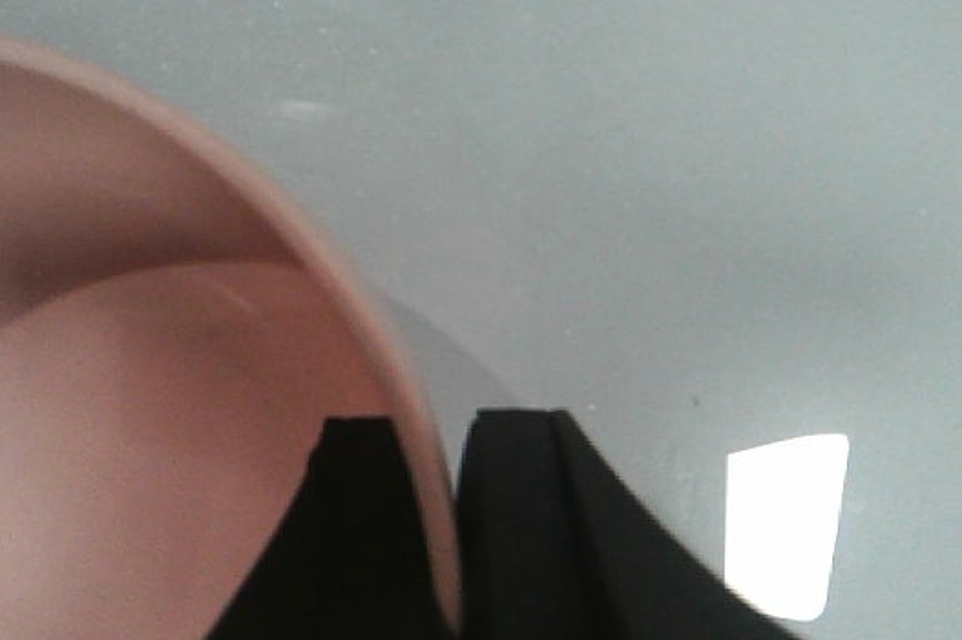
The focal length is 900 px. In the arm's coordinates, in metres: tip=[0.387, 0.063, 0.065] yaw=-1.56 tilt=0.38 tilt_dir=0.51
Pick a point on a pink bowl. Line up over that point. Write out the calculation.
Pink bowl: pixel (110, 338)
Where the gripper would land: (450, 486)
Error right in the image ≈ -0.065 m
Error up in the image ≈ 0.015 m
Image right, in the arm's axes = (cos(yaw), sin(yaw)) = (cos(-1.56), sin(-1.56)) = (0.011, -1.000)
Image up, in the arm's axes = (-sin(yaw), cos(yaw)) = (1.000, 0.011)
Move = error right × image right + error up × image up = -0.065 × (0.011, -1.000) + 0.015 × (1.000, 0.011) = (0.014, 0.065) m
Goal = tip + move = (0.387, 0.063) + (0.014, 0.065) = (0.401, 0.128) m
Length of the move = √(0.014² + 0.065²) = 0.066 m
Lined up already (within 0.02 m)? 0.066 ≥ 0.02, so no
